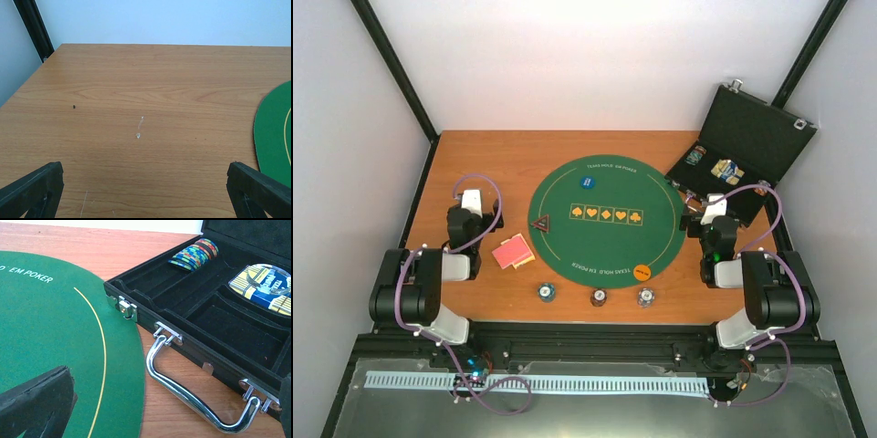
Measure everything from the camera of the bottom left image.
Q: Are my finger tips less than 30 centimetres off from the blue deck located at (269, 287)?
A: yes
